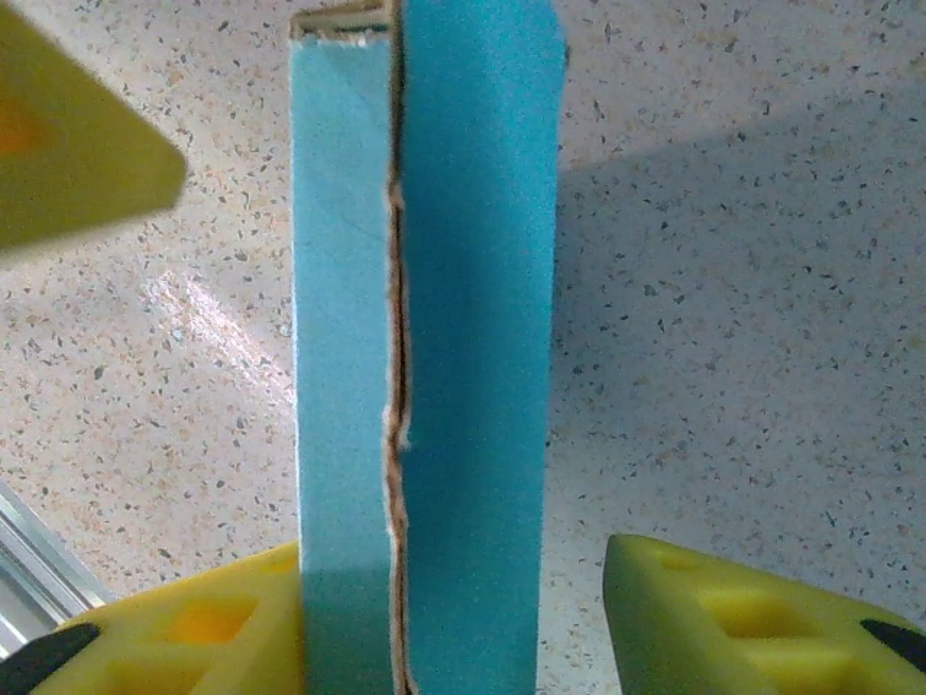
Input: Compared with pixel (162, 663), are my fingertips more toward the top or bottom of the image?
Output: top
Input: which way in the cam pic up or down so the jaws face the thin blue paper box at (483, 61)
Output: up
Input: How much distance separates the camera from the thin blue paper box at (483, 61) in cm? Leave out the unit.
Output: 6.6
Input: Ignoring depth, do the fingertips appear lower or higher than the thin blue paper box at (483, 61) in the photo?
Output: lower
